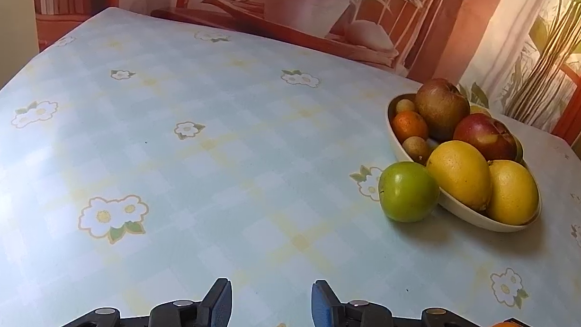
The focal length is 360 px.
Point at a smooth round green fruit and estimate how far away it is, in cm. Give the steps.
Pixel: (409, 192)
Edges: (408, 161), (408, 222)
Size in the image = 222 - 161 = 61 px
Physical size: about 4.3 cm
Depth = focal length * physical size / size in the image = 360 * 4.3 / 61 = 25.4 cm
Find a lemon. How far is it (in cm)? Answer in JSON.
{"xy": [459, 168], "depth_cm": 25.0}
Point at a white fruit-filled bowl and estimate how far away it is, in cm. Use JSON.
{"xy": [448, 202], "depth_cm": 25.9}
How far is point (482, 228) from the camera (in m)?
0.264
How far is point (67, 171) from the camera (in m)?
0.226
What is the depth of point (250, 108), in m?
0.320
